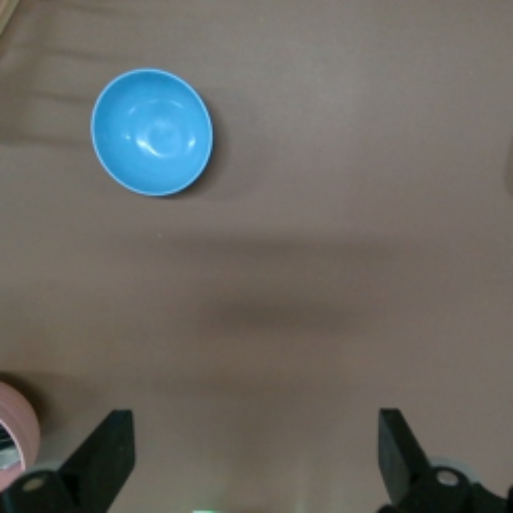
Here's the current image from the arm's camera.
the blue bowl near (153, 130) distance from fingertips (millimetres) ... 416
